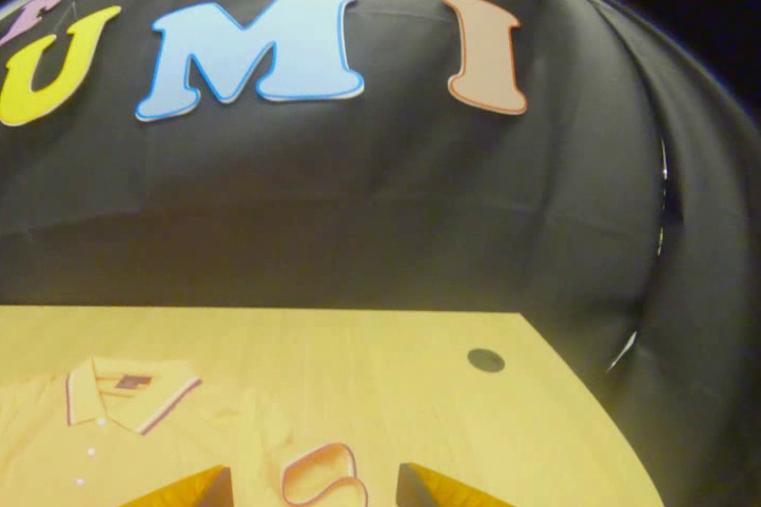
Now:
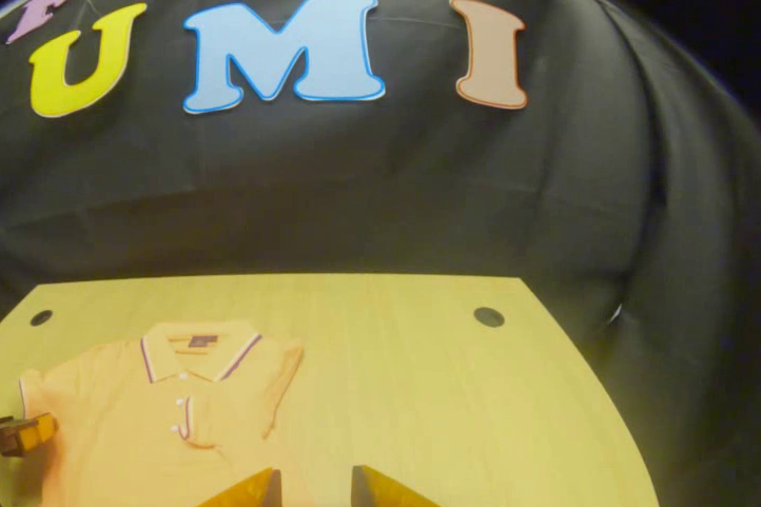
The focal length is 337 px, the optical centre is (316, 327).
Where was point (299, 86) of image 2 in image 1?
[263, 85]
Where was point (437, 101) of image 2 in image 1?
[426, 102]
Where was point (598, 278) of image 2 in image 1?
[608, 311]
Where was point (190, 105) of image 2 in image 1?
[142, 112]
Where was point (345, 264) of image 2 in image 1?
[313, 295]
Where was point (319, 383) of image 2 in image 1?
[262, 448]
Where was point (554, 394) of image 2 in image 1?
[567, 457]
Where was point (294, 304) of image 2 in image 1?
[247, 342]
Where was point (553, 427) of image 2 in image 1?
[566, 501]
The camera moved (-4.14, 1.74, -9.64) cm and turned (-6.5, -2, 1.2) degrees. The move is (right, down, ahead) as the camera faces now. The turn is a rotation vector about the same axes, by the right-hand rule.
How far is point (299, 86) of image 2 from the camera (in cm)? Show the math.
Match in image 1: (263, 85)
Lens distortion: too large to triangulate
Estimated depth ~ 41.9 cm
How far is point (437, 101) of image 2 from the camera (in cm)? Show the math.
Match in image 1: (426, 102)
Lens distortion: too large to triangulate
Estimated depth ~ 42.2 cm
